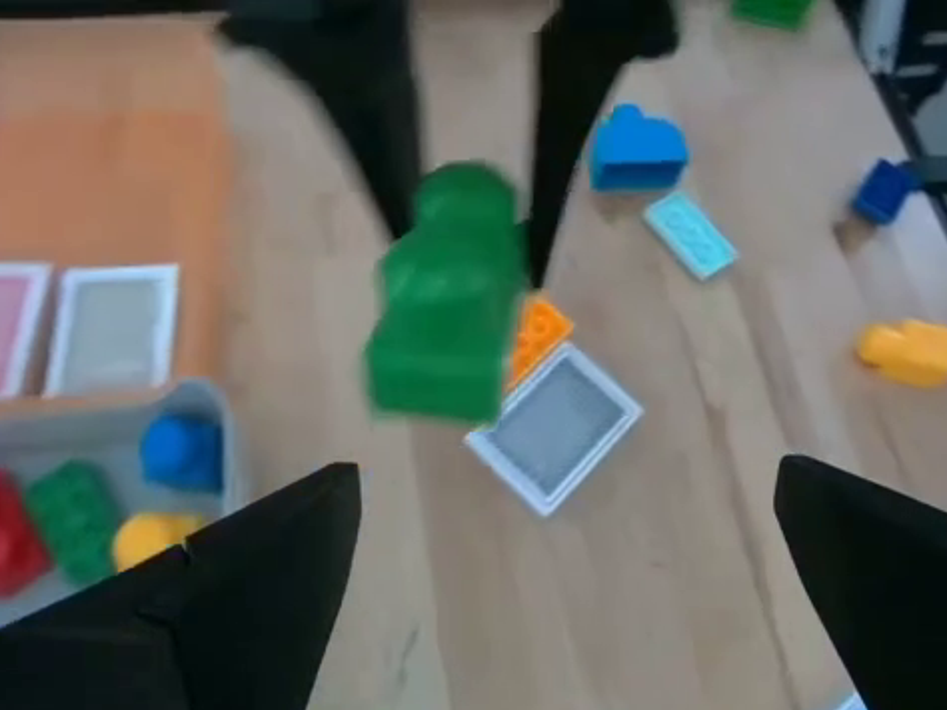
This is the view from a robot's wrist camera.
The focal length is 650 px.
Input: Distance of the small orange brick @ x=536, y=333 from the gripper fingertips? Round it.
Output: approximately 0.30m
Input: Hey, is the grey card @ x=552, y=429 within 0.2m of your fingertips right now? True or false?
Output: false
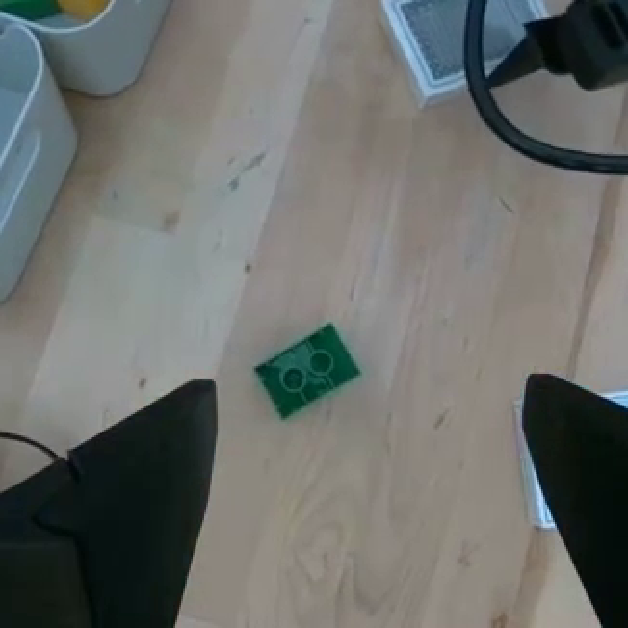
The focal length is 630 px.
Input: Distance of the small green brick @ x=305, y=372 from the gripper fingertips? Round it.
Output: approximately 0.22m
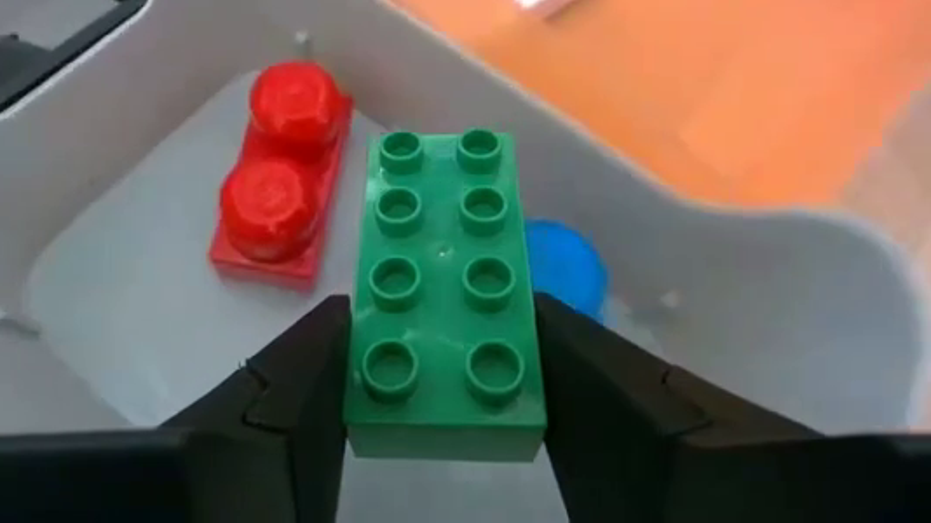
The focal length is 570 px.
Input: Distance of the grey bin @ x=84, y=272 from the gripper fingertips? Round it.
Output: approximately 0.12m
